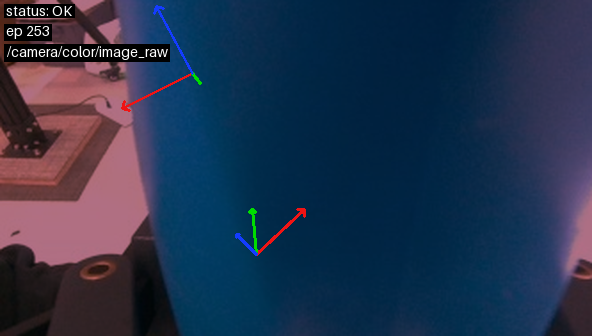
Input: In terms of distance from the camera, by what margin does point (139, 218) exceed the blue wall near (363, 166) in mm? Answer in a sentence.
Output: Compared with the blue wall near (363, 166), point (139, 218) is farther from the lens by 1181 mm.
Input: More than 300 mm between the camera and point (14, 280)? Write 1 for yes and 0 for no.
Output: 1
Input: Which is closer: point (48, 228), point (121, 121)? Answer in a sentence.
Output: Between point (48, 228) and point (121, 121), the one closer to the camera is point (48, 228).
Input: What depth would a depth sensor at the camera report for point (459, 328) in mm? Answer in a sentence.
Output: The camera sees point (459, 328) at a depth of 58 mm.
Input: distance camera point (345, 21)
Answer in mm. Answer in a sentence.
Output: The camera's distance to point (345, 21) comes out to 38 mm.
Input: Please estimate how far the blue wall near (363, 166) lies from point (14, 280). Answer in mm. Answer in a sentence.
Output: A straight line from the blue wall near (363, 166) to point (14, 280) would be 452 mm long.
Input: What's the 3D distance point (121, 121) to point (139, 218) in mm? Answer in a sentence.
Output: The real-world distance between point (121, 121) and point (139, 218) is approximately 600 mm.
